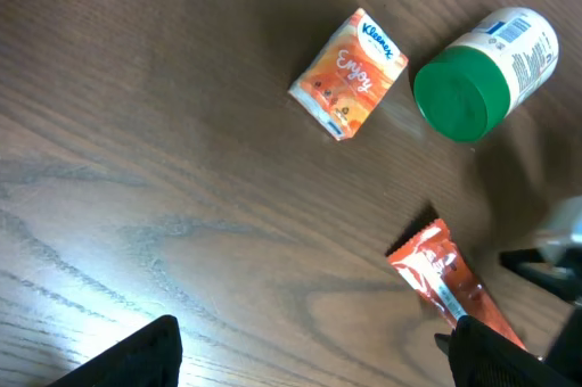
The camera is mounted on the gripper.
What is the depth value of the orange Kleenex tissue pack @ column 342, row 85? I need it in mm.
About 241 mm

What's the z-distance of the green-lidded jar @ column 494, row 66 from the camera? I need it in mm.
About 240 mm

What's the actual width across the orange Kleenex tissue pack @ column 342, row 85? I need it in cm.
About 5.1 cm

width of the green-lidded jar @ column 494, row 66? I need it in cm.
About 6.0 cm

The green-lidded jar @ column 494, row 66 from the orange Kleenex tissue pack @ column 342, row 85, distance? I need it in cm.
About 10.1 cm

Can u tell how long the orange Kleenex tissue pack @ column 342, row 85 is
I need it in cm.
About 7.5 cm

